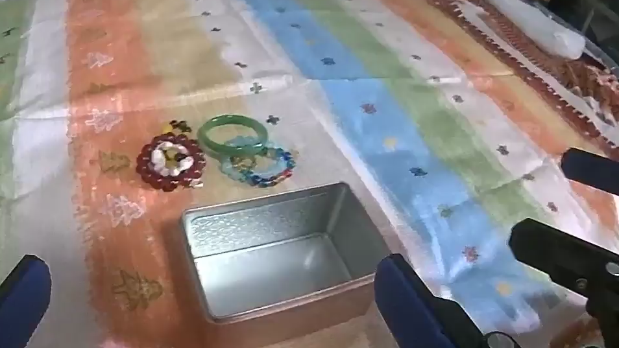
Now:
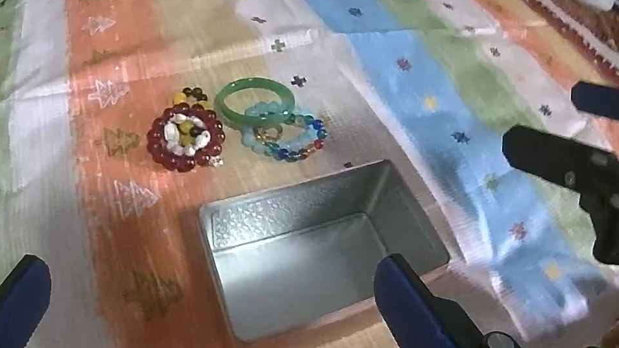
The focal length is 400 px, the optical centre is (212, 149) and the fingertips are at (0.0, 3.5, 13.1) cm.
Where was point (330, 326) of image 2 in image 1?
[294, 325]
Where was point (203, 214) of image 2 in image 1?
[185, 221]
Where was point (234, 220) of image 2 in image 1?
[211, 229]
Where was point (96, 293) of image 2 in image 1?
[87, 285]
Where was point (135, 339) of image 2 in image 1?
[119, 326]
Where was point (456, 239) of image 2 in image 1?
[409, 258]
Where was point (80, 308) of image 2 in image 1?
[71, 298]
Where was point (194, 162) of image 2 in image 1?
[177, 183]
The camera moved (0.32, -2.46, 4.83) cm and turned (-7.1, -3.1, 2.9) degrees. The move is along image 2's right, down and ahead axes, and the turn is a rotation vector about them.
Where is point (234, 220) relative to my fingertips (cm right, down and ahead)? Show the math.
In image 1: (211, 229)
Lens distortion: small
With the camera's turn undone = (211, 229) rotated by (7.1, 3.1, -2.9) degrees = (235, 178)
Disparity in y = 178 − 220 = -42 px
Pixels from centre = 178 − 149 = 29 px
Depth = (focal length × move down − pixels from centre × move ahead) / disparity = (400 × (-2.46) − 29 × 4.83) / (-42) = (-984 − 140.07) / (-42) = -1124.07 / (-42) = 26.8 cm
Right of the camera = (x − centre x) × depth / focal length = (234 − 212) × 26.8 / 400 = 1.5 cm
Down from the camera = (y − centre y) × depth / focal length = (220 − 149) × 26.8 / 400 = 4.8 cm
Offset = (right, down, depth) − fingertips = (1.5, 4.8, 26.8) − (0.0, 3.5, 13.1) = (1.5, 1.3, 13.7) cm
Between the fingers? no
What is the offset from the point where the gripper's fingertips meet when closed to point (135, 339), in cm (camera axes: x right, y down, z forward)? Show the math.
In image 1: (119, 326)
Lens distortion: significant, but it mostly cancels in the depth
With the camera's turn undone = (119, 326) rotated by (7.1, 3.1, -2.9) degrees = (153, 272)
Disparity in y = 272 − 339 = -67 px
Pixels from centre = 272 − 149 = 123 px
Depth = (focal length × move down − pixels from centre × move ahead) / disparity = (400 × (-2.46) − 123 × 4.83) / (-67) = (-984 − 594.09) / (-67) = -1578.09 / (-67) = 23.6 cm
Right of the camera ≈ -5.0 cm
Down from the camera ≈ 12.5 cm
Offset = (right, down, depth) − fingertips = (-5.0, 12.5, 23.6) − (0.0, 3.5, 13.1) = (-5.0, 9.0, 10.5) cm
Between the fingers? no
